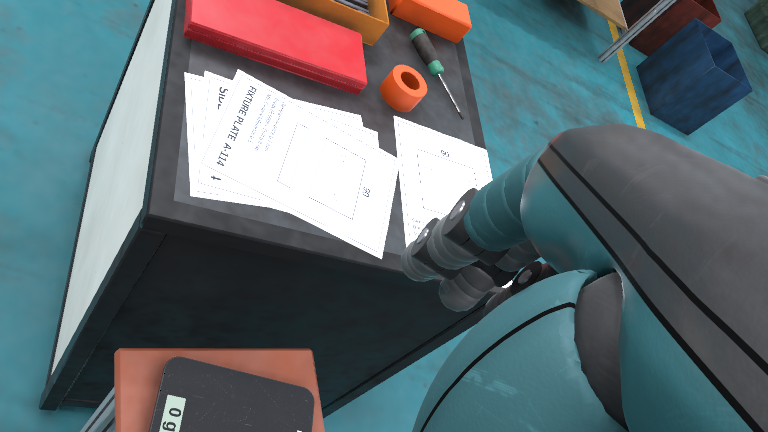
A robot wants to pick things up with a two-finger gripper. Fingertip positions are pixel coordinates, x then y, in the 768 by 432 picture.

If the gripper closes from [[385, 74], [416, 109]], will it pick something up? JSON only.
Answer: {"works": true}

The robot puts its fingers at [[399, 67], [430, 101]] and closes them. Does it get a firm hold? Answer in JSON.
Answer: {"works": false, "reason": "slips"}

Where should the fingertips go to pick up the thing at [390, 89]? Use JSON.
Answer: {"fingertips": [[381, 74], [419, 108]]}

